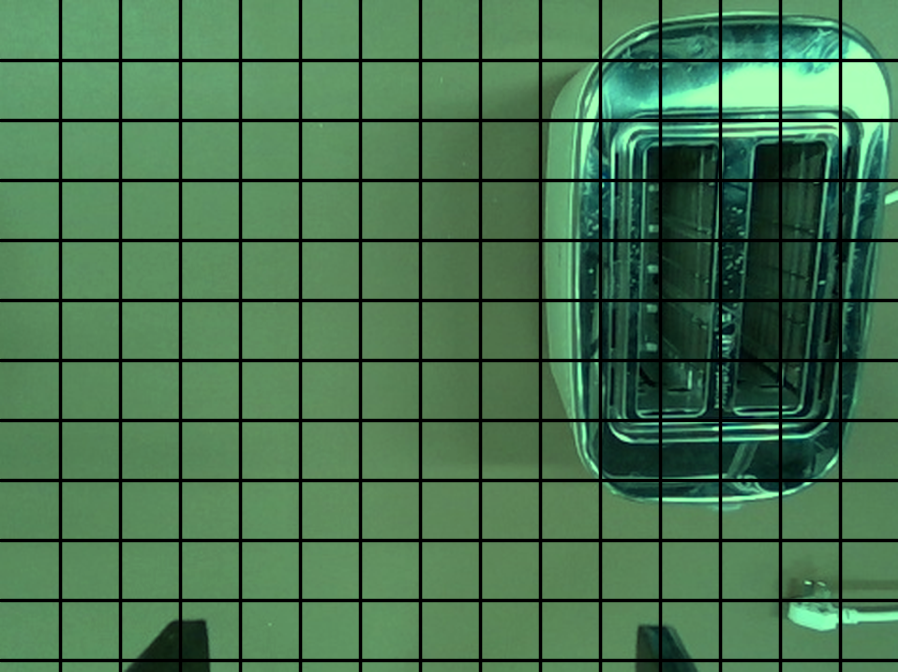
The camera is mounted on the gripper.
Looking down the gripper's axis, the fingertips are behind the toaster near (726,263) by 20.6cm.
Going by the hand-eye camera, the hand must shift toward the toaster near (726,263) up.
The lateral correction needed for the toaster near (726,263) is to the right.
